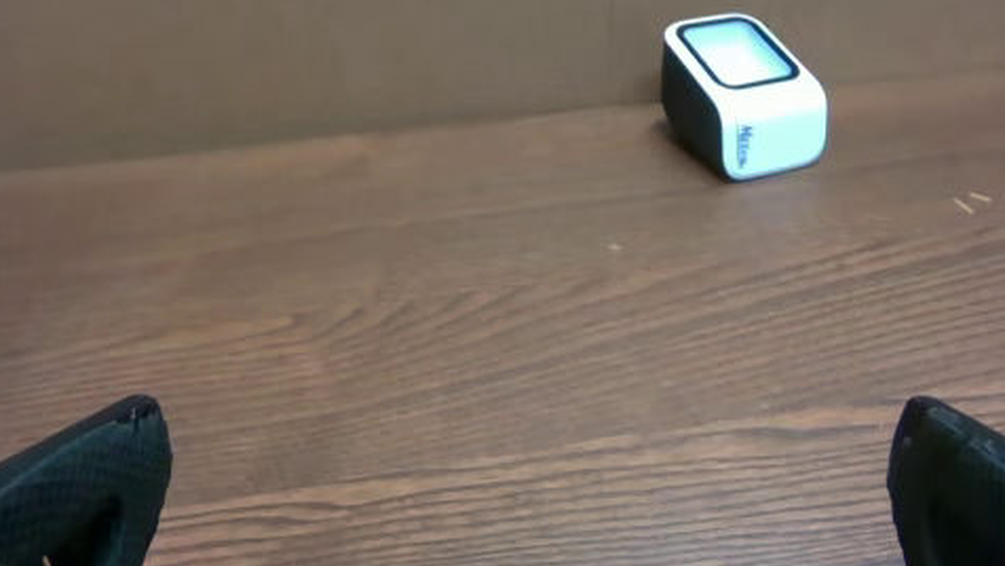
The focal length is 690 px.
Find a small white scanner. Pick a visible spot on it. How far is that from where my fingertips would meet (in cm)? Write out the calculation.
Where the fingertips would meet: at (510, 437), depth ≈ 9.5 cm
Small white scanner: at (742, 98), depth ≈ 48.5 cm
Ahead = object depth - fingertip depth = 48.5 - 9.5 = 39.0 cm
Right of the fingertips ≈ 16.0 cm
Down from the fingertips ≈ -10.2 cm
Straight-line distance = sqrt(ahead^2 + right^2 + down^2) = sqrt(39.0^2 + 16.0^2 + (-10.2)^2) = 43.4 cm
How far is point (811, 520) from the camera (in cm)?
26.6
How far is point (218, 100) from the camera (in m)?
0.609
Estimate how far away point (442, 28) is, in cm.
59.9
